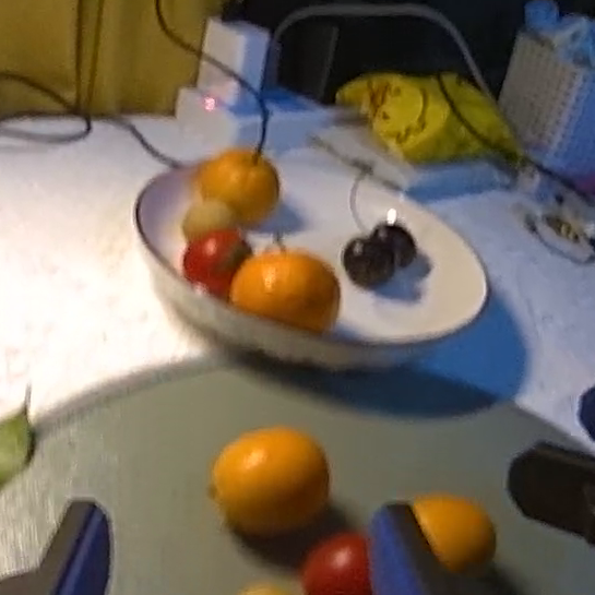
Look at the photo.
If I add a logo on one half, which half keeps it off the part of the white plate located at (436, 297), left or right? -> left
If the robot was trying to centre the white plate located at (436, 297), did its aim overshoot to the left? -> yes
